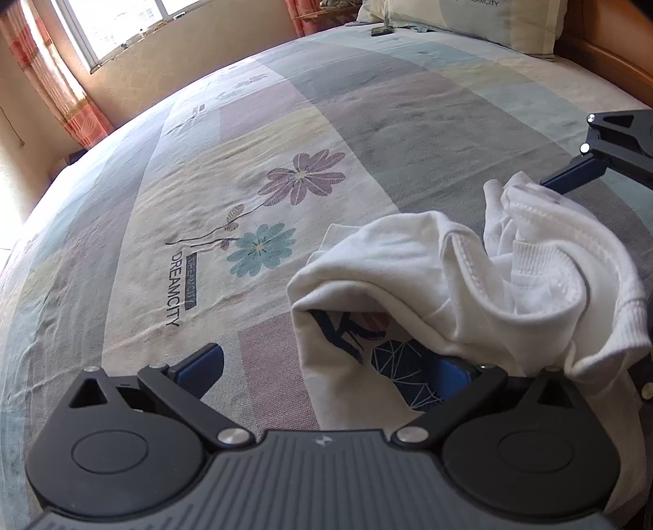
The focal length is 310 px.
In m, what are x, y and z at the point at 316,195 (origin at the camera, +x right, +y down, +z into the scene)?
(-0.007, -0.084, 0.314)

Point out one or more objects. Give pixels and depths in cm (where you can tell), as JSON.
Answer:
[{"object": "window", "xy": [122, 20]}, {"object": "wooden headboard", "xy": [611, 56]}, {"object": "crumpled white sweatshirt", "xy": [440, 281], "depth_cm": 12.0}, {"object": "patchwork bedspread", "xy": [326, 135], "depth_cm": 38.4}]

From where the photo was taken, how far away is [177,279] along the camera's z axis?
299mm

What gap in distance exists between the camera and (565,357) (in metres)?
0.07

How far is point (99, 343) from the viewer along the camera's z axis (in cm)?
27.3

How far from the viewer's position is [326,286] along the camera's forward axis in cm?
13.8

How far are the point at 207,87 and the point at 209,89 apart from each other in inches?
2.93

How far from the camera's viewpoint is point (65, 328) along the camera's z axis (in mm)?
313

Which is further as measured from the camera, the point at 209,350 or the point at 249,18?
the point at 249,18

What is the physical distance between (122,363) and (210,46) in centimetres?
233.9

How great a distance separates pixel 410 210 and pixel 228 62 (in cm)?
228.8

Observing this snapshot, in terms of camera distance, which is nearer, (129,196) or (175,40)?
(129,196)

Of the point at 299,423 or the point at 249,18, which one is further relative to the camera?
the point at 249,18

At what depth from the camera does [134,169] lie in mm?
555

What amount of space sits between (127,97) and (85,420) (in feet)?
8.51

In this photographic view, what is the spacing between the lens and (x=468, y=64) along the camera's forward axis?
1.505 feet

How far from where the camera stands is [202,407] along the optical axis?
71mm

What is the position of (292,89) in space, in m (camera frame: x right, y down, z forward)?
(-0.066, -0.389, 0.550)
